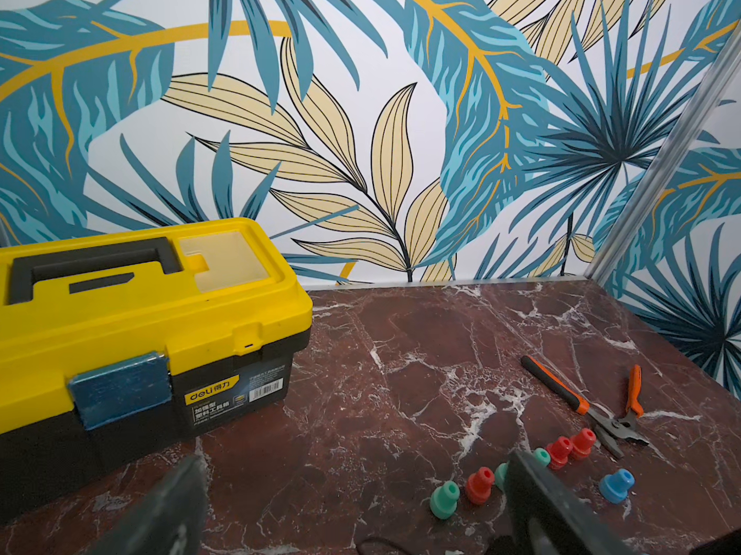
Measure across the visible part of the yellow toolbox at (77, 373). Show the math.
Physical size: about 21.6 cm
Edge pixels: (60, 241), (91, 478)
Size in pixels = sqrt((91 - 60)^2 + (478 - 241)^2) = 239 px
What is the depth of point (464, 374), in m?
0.56
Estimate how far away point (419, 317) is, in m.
0.64
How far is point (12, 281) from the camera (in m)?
0.30
